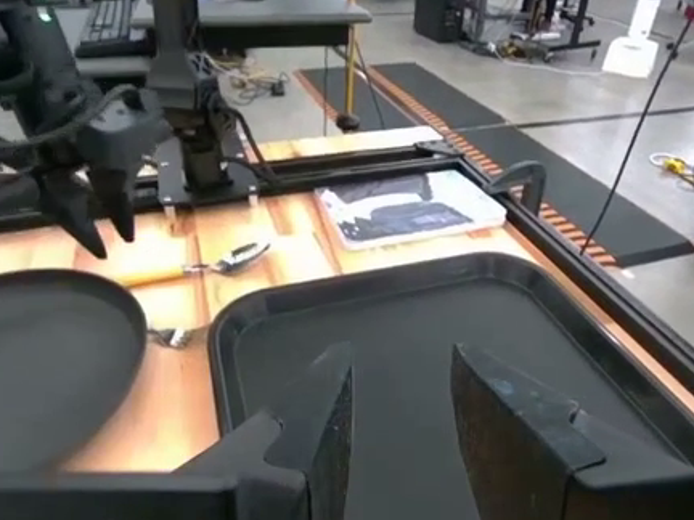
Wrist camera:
Query: How far is the point at 606,42 from me, looking through this camera?
Result: 4.96m
Query: How far is the point at 685,132 from me, looking through this camera?
Result: 3.43m
Query: How far is the point at 665,357 from me, looking through this camera?
Result: 0.47m
